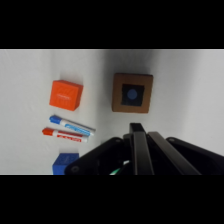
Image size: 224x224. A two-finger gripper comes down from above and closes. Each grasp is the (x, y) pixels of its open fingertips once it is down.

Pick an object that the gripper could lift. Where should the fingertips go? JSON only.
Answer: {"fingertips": [[67, 111], [70, 77]]}

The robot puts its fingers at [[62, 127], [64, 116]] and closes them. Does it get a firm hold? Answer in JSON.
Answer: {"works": true}

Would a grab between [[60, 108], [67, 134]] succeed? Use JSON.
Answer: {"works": false, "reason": "blocked"}

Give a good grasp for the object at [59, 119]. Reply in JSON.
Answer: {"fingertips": [[71, 130], [75, 120]]}

